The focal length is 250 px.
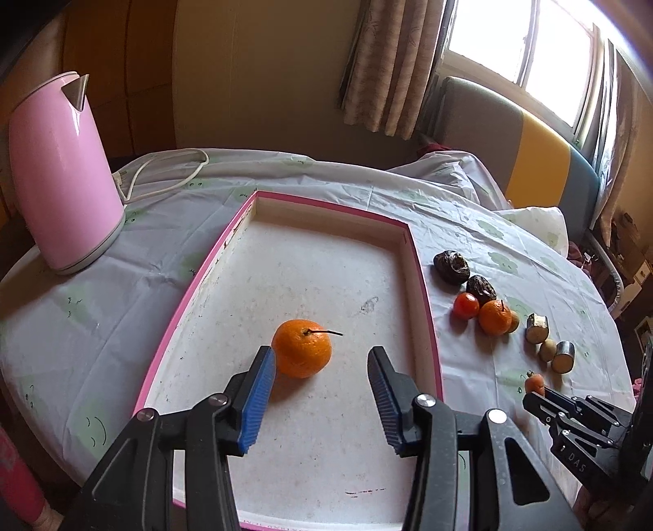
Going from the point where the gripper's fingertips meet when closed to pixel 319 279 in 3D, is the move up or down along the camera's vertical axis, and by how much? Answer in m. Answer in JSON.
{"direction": "up", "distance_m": 0.041}

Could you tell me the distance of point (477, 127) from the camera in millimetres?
728

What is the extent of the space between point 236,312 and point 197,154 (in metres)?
0.387

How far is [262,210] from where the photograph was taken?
28.2 cm

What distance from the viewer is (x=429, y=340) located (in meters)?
0.182

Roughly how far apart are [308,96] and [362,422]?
129.3 centimetres

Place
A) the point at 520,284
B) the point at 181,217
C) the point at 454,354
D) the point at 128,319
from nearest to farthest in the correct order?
1. the point at 128,319
2. the point at 454,354
3. the point at 181,217
4. the point at 520,284

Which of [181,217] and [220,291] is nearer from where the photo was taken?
[220,291]

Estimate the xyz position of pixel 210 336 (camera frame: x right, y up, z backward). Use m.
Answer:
(-0.085, -0.039, -0.178)

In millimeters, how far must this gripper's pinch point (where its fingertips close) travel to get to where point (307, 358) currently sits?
24

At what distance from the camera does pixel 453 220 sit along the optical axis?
1.219 ft

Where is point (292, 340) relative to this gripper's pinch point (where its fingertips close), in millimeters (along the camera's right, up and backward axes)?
(-18, 1, -22)

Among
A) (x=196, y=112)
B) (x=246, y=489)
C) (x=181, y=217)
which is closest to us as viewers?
(x=246, y=489)

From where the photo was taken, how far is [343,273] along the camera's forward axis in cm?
24.6

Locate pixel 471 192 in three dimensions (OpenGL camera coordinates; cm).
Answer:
(40.5, 24.9, -55.1)

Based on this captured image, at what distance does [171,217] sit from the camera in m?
0.276

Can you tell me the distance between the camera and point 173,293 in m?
0.202

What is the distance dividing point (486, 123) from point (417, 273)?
1.004 metres

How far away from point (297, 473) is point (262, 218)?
258 millimetres

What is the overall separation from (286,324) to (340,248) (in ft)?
0.442

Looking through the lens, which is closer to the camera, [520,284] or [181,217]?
[181,217]

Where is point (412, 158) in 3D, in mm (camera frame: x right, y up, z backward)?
(435, 605, -1032)

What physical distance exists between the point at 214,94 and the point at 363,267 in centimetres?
143.9

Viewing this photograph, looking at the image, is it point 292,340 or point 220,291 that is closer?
point 292,340

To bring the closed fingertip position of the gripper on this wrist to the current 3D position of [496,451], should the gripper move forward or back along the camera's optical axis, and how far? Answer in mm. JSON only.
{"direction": "back", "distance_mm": 85}

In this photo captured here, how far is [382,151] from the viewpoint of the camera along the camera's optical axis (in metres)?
1.054

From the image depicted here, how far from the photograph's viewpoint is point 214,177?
1.148 ft
